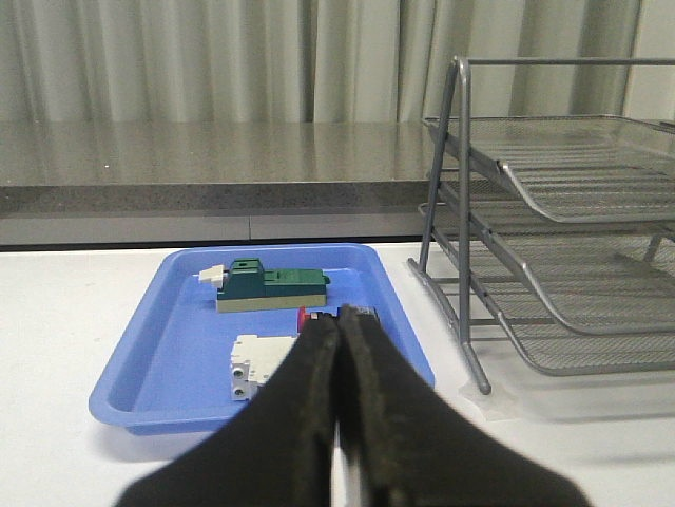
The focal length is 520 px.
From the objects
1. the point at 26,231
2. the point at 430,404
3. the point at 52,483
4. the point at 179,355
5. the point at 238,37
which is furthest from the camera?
the point at 238,37

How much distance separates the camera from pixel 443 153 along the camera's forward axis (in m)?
0.563

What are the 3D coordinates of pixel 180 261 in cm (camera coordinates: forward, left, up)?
(64.2, 19.5, -3.9)

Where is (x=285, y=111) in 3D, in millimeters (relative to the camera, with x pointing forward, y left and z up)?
(1349, 138, 309)

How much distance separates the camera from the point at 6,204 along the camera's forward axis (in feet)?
2.327

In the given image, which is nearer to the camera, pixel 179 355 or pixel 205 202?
pixel 179 355

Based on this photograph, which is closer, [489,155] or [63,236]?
[489,155]

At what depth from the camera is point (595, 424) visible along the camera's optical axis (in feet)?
1.344

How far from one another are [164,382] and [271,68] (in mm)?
1017

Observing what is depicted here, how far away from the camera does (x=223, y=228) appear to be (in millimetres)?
756

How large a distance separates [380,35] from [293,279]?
35.50 inches

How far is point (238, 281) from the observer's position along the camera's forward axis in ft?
1.827

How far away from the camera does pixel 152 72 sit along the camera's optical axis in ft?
4.268

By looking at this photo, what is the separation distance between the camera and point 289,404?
8.0cm

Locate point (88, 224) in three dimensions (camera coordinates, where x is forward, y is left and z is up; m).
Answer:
(0.734, 0.353, 0.008)

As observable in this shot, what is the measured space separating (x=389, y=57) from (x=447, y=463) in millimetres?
1333

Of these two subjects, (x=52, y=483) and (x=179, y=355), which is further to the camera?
(x=179, y=355)

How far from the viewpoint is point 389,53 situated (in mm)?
1305

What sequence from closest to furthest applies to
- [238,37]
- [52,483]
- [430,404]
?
[430,404] < [52,483] < [238,37]

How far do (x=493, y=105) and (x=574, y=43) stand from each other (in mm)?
304

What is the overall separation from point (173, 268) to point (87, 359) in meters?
0.156

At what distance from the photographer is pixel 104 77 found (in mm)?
1299

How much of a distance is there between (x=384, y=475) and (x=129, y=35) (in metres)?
1.420
